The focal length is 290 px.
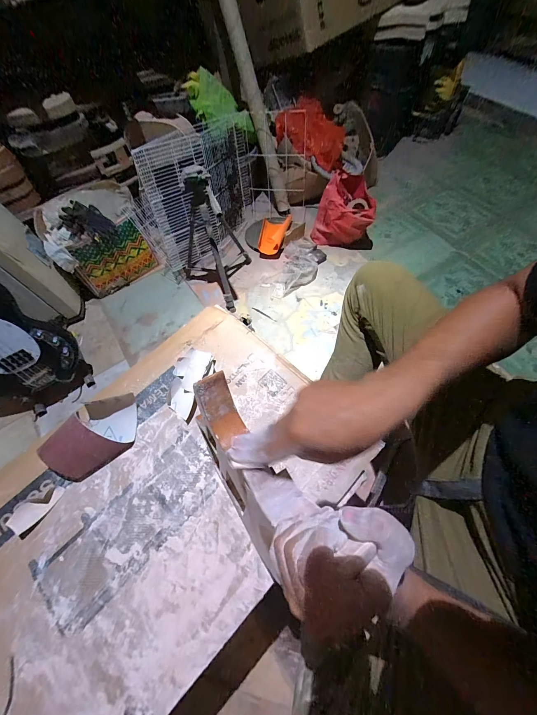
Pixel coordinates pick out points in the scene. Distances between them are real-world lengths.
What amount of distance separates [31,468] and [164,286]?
101.7cm

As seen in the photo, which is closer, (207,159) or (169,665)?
(169,665)

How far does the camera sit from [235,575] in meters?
0.512

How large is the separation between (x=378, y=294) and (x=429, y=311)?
9.8cm

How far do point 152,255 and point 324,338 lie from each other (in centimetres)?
90.8

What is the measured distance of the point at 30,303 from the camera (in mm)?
1120

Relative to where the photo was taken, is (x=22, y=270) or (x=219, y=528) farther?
(x=22, y=270)

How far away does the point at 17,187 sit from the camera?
1268 mm

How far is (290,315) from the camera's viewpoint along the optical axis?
4.174ft

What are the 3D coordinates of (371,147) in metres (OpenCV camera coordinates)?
(0.584, -1.198, 1.640)

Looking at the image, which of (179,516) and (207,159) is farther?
(207,159)

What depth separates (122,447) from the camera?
1.955ft

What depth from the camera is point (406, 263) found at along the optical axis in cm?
141.0

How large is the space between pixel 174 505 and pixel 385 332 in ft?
1.784

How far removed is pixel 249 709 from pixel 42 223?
181.2 centimetres

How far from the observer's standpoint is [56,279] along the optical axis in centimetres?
117.8

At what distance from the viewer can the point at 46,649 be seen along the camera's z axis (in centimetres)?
47.8

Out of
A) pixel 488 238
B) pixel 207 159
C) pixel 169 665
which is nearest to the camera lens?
pixel 169 665

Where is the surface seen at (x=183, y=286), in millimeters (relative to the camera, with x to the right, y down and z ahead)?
(-413, -349, 1409)

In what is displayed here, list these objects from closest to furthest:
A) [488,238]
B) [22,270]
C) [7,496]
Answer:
1. [7,496]
2. [22,270]
3. [488,238]

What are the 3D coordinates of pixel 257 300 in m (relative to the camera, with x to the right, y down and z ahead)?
(-0.048, -0.258, 1.316)

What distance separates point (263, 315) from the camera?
50.59 inches

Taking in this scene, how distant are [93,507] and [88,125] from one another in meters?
1.492
